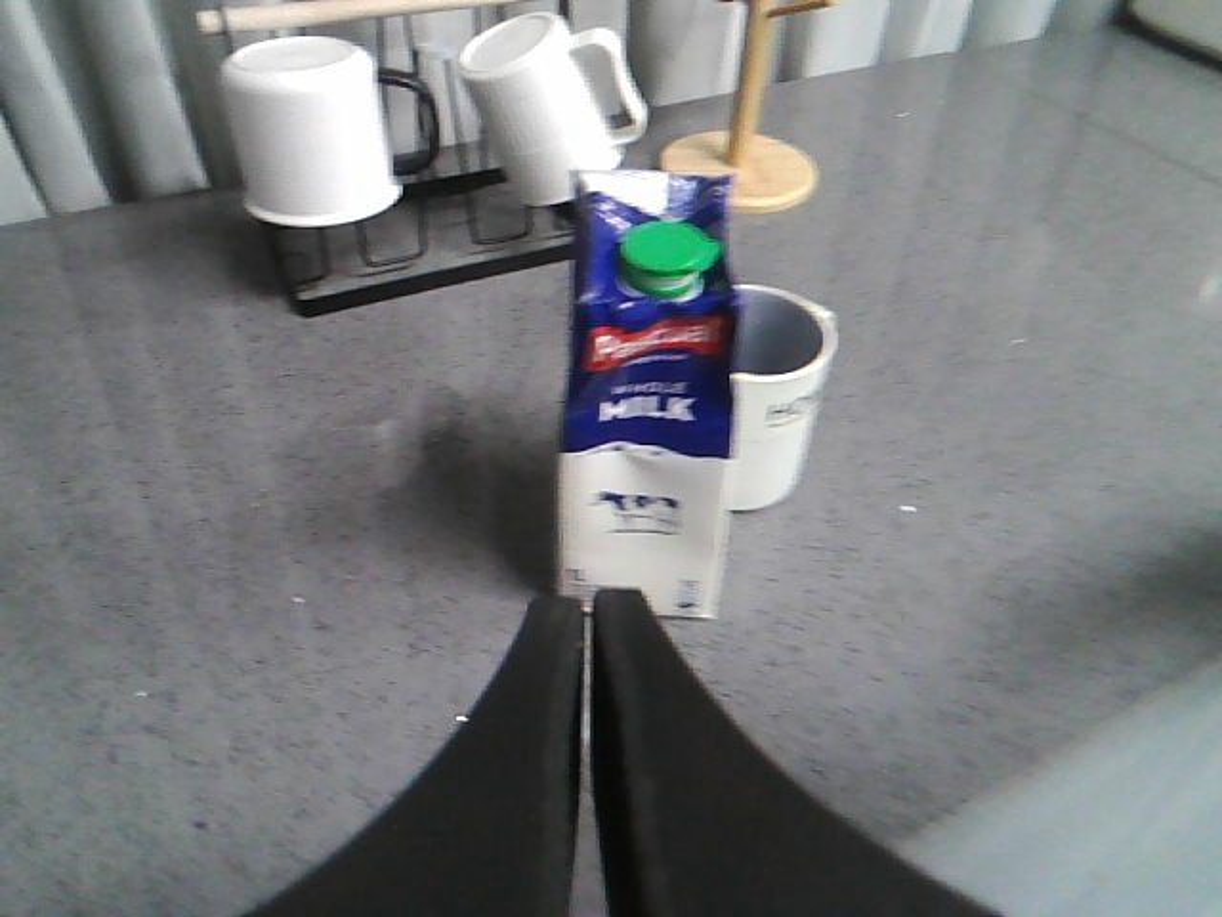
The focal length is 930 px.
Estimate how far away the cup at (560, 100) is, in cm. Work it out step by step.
True size ≈ 9.8 cm
Edges: (488, 131), (627, 72)
Size in the image = √((627 − 488)² + (131 − 72)²) = 151 px
Depth = focal length × true size / size in the image = 930 × 9.8 / 151 = 60.4 cm
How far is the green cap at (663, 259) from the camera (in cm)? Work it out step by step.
True size ≈ 3.4 cm
Edges: (621, 259), (715, 259)
Size in the image = 715 − 621 = 94 px
Depth = focal length × true size / size in the image = 930 × 3.4 / 94 = 33.6 cm
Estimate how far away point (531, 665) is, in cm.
9.4
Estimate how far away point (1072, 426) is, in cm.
55.5
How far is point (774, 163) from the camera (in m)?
0.800
